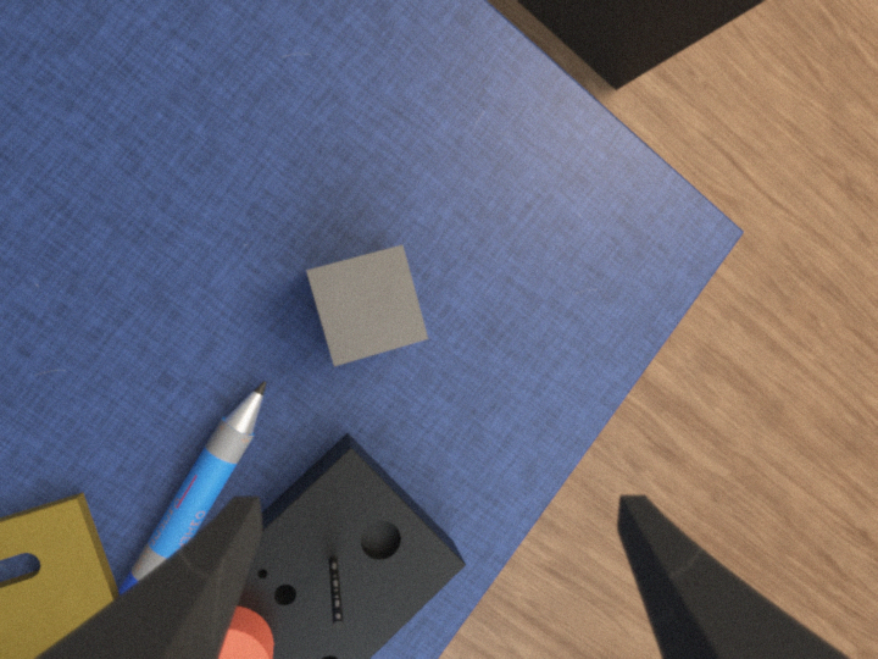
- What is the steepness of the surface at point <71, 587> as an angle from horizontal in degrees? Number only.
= 0
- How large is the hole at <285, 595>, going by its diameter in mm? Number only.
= 11
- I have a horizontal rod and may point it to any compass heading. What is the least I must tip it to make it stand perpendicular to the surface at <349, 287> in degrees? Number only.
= 90
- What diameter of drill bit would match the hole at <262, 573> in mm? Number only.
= 5
